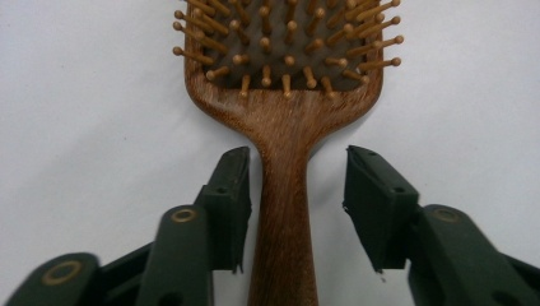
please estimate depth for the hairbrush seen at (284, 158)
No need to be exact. 9 cm
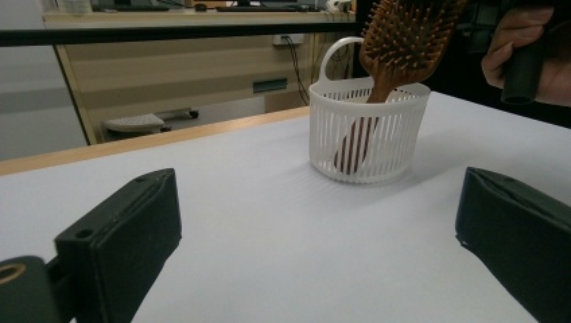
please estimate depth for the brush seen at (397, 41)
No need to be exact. 29 cm
